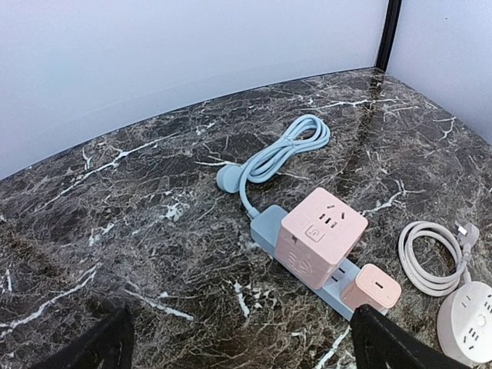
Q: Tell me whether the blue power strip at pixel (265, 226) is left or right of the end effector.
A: Right.
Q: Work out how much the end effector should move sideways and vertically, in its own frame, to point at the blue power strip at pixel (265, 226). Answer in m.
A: 0.025 m right, 0.068 m down.
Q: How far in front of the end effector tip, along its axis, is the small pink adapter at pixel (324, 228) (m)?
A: 0.115 m.
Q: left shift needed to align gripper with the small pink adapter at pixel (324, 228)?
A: No.
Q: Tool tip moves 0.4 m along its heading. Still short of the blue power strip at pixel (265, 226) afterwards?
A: No.
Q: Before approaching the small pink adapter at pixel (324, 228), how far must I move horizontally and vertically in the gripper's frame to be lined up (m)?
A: 0.067 m right, 0.031 m down.
